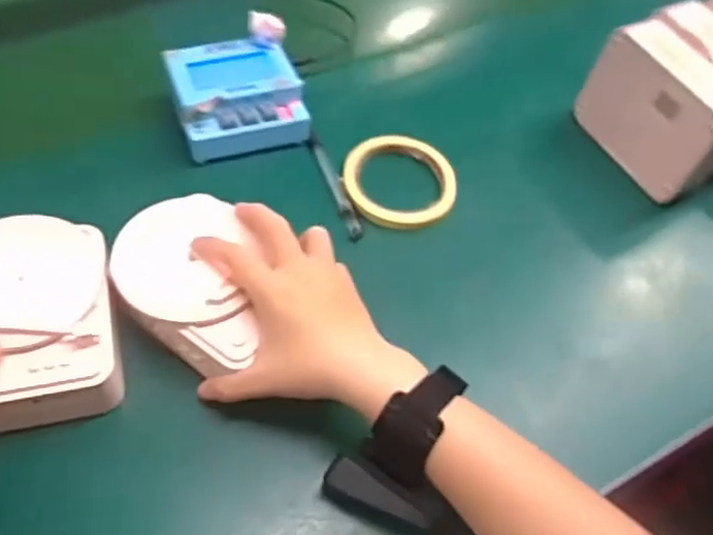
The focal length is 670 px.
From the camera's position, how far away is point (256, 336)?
0.427 meters

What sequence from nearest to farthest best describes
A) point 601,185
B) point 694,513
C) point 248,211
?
point 248,211, point 601,185, point 694,513

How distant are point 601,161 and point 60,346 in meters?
0.486

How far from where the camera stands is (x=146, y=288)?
1.426 feet

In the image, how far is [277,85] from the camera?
561 millimetres

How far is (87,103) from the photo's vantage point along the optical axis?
2.259 feet

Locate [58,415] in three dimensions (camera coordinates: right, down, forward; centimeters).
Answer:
(-18.4, 9.1, 40.3)

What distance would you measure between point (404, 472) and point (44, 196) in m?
0.416

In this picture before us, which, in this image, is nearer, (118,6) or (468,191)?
(468,191)

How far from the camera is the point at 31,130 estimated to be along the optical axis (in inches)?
24.60

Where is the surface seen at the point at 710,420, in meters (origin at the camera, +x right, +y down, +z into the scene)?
(0.250, 0.109, 0.476)

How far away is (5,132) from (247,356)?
366mm

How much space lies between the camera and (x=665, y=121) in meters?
0.564

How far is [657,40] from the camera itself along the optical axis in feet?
1.843

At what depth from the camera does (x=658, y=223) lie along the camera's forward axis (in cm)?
59.7

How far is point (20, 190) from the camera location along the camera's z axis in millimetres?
593

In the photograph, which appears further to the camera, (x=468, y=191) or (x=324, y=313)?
(x=468, y=191)

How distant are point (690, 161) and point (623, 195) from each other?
6.6cm

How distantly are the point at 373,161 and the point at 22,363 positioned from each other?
336 millimetres

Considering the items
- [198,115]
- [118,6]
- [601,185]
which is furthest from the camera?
[118,6]

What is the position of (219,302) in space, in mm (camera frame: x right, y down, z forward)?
(-88, 23, 428)

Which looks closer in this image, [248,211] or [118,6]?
[248,211]

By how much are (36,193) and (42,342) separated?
0.244 metres
